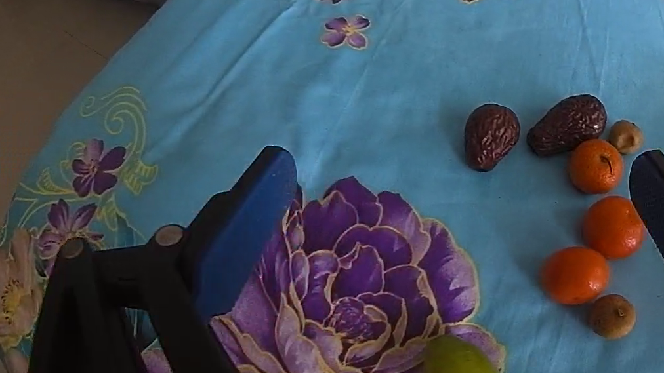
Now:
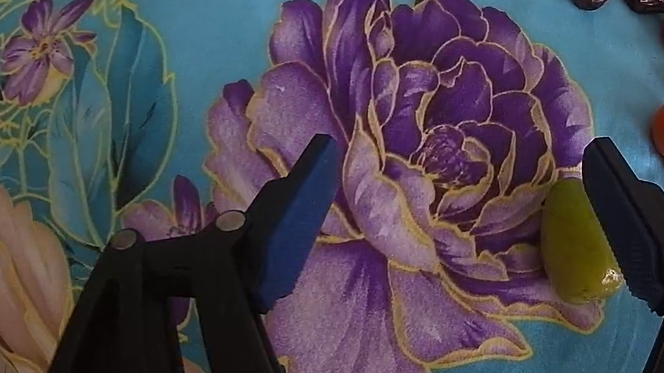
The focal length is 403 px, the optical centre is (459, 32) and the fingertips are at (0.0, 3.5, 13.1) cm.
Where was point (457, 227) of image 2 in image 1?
[361, 371]
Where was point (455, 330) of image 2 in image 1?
out of view
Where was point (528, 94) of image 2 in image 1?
[415, 266]
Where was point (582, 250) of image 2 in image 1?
out of view
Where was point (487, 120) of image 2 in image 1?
[380, 291]
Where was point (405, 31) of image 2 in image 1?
[314, 224]
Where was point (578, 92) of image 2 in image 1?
[463, 258]
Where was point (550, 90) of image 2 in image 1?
[435, 260]
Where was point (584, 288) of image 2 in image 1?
out of view
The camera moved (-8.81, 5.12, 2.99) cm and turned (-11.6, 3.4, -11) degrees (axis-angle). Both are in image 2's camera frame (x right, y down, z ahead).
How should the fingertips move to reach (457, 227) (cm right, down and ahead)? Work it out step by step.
Same point in image 1: (361, 371)
Lens distortion: too large to triangulate
Estimated depth ≈ 14.3 cm
Right of the camera ≈ -0.1 cm
Down from the camera ≈ 7.6 cm
From the fingertips = (right, down, depth) - fingertips = (-0.1, 7.6, 14.3) - (0.0, 3.5, 13.1) = (-0.1, 4.1, 1.2) cm
Between the fingers? no
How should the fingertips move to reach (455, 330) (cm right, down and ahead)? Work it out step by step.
Same point in image 1: out of view, so can't triangulate
Estimated depth ≈ 11.8 cm
Right of the camera ≈ -0.1 cm
Down from the camera ≈ 10.9 cm
From the fingertips = (right, down, depth) - fingertips = (-0.1, 10.9, 11.8) - (0.0, 3.5, 13.1) = (-0.1, 7.4, -1.3) cm
Between the fingers? no
